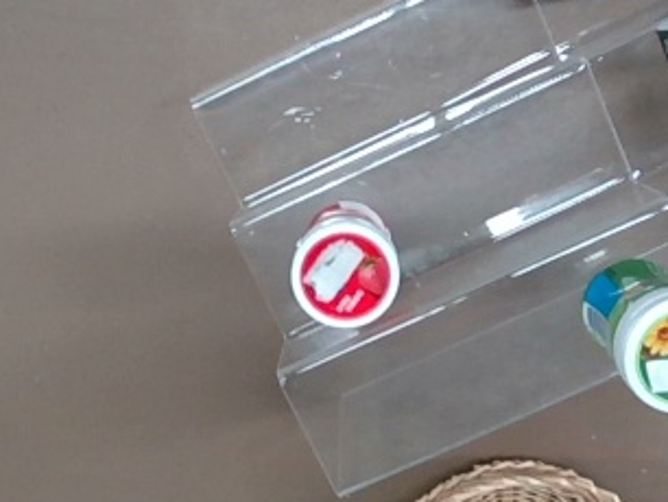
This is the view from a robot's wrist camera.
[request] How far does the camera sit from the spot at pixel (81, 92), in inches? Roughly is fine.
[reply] 23 inches.
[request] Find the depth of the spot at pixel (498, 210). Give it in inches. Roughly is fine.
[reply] 23 inches.
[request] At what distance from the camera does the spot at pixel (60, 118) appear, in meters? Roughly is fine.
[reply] 0.58 meters.
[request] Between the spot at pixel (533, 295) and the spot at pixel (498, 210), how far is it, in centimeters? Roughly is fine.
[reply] 6 centimeters.
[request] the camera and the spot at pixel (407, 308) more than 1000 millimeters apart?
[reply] No.
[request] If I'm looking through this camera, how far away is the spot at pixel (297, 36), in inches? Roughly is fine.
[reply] 22 inches.
